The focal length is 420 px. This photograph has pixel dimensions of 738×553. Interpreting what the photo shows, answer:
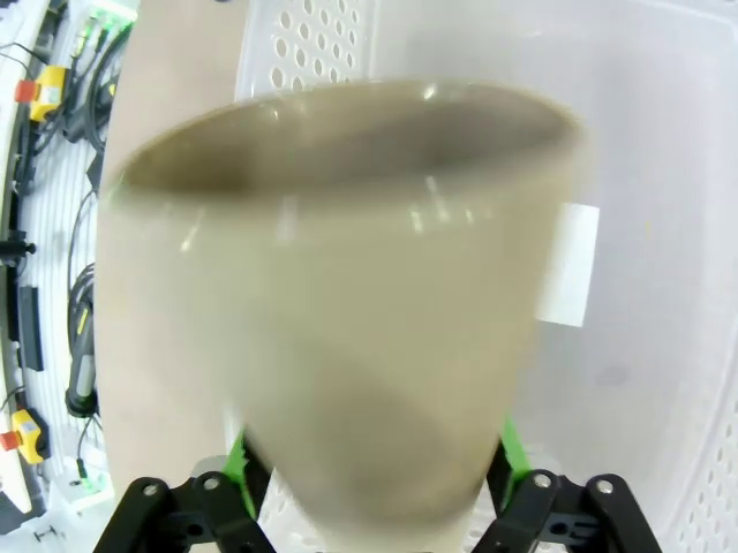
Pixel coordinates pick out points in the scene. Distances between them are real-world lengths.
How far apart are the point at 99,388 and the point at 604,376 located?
0.353 meters

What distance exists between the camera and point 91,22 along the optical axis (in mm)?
392

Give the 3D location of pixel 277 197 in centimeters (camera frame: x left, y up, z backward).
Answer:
(2.7, 2.7, -11.3)

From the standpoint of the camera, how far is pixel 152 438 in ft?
0.880

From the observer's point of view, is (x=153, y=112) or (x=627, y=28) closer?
(x=627, y=28)

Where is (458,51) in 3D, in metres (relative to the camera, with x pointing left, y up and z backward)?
(-0.042, 0.119, -0.180)

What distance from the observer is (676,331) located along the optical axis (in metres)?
0.154

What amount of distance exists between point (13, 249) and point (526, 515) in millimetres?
626

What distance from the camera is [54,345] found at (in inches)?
21.47

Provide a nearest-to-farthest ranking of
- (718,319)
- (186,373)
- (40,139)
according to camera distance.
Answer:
(718,319) < (186,373) < (40,139)

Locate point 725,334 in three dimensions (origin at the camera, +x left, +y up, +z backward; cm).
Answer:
(-16.4, -1.9, -14.4)

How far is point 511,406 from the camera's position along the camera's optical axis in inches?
7.18

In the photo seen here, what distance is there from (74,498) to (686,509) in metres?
0.670

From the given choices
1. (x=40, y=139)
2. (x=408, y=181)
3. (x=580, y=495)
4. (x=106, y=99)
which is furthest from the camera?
(x=40, y=139)

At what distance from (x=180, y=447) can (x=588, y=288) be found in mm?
269

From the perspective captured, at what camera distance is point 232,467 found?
0.099 m

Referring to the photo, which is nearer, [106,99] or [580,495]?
[580,495]

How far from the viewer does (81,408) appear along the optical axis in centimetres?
46.2

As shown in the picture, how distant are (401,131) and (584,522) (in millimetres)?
111

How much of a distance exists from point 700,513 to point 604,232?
15.9 cm

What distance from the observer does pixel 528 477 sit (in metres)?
0.092

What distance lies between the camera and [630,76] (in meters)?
0.152

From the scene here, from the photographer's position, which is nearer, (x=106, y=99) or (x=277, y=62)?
(x=277, y=62)
